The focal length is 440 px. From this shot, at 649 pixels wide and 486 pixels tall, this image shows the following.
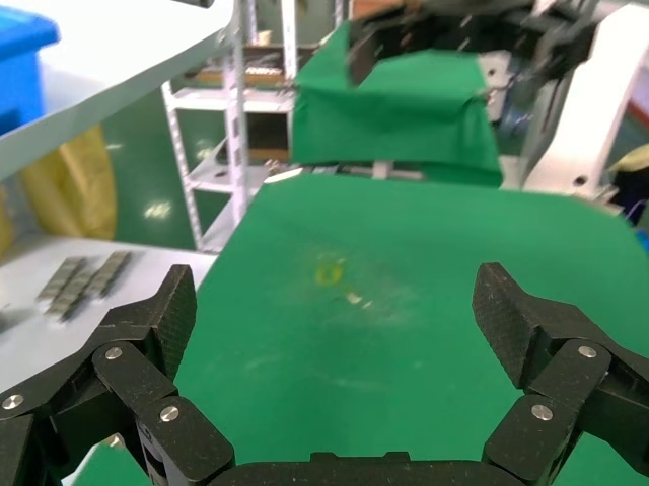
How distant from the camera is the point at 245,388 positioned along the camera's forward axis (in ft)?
1.446

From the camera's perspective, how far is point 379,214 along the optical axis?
28.36 inches

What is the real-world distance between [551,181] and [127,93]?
1.976m

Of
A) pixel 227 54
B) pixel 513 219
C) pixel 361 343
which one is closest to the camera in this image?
pixel 361 343

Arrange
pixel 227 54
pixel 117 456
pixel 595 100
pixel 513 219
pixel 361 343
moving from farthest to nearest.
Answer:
1. pixel 595 100
2. pixel 513 219
3. pixel 227 54
4. pixel 361 343
5. pixel 117 456

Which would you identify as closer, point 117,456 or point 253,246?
point 117,456

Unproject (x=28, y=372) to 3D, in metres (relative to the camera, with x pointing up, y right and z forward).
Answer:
(-0.176, -0.403, 0.575)

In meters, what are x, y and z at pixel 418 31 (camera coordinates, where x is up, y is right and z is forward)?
(0.145, 0.064, 0.307)

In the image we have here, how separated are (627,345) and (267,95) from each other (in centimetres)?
133.1

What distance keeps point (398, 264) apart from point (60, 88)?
1.450 feet

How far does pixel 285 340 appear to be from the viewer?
49.5 centimetres

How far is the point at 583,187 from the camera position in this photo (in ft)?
6.461

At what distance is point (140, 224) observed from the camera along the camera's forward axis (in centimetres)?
213.5

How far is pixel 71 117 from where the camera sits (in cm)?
30.5

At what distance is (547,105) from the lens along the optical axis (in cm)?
183.5

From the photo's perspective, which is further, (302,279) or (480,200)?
(480,200)

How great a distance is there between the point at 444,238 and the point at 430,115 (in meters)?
0.806

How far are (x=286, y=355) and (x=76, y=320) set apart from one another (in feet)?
1.274

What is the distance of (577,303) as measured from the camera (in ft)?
1.865

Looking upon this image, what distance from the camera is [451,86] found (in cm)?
136.1

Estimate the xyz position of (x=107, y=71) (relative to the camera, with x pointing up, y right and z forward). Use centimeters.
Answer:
(16.1, -20.2, 40.2)

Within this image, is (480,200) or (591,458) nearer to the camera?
(591,458)

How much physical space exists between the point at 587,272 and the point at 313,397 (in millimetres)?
429
